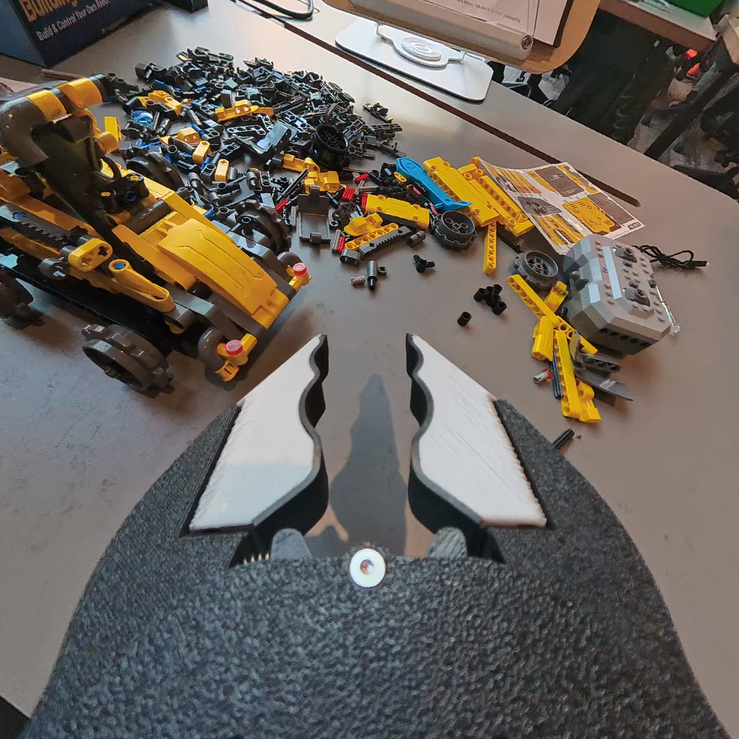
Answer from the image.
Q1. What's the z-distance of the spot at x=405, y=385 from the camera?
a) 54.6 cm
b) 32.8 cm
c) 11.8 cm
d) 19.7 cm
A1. d

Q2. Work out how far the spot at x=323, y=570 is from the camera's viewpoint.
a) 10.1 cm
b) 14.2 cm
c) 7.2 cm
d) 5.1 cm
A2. d

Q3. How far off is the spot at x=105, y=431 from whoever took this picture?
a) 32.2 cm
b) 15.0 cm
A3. b

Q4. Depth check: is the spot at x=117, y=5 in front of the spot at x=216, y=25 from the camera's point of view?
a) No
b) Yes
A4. b

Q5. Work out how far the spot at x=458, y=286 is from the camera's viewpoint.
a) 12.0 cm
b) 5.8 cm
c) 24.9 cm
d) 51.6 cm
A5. c

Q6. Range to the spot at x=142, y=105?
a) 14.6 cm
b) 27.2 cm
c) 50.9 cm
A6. b

